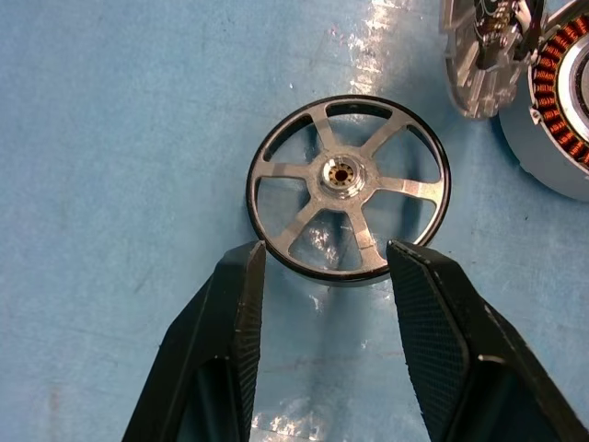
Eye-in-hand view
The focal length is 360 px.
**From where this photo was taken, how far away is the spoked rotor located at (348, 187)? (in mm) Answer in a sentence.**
The depth of the spoked rotor located at (348, 187) is 145 mm.

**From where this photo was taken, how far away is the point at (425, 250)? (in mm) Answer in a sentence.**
The depth of the point at (425, 250) is 89 mm.

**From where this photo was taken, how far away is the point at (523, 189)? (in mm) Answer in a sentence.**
The depth of the point at (523, 189) is 169 mm.

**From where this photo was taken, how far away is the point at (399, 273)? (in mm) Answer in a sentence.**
The depth of the point at (399, 273) is 97 mm.

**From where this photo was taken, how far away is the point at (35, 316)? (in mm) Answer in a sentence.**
The depth of the point at (35, 316) is 167 mm.

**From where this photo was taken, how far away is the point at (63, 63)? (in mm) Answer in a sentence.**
The depth of the point at (63, 63) is 183 mm.

